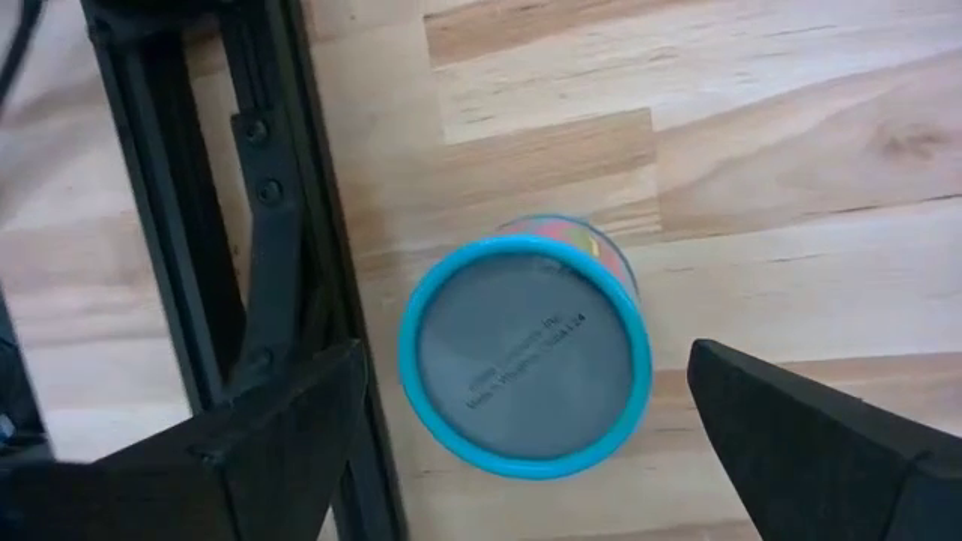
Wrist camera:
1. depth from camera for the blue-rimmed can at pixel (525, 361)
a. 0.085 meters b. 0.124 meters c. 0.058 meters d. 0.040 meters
b
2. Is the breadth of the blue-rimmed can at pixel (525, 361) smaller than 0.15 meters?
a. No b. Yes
b
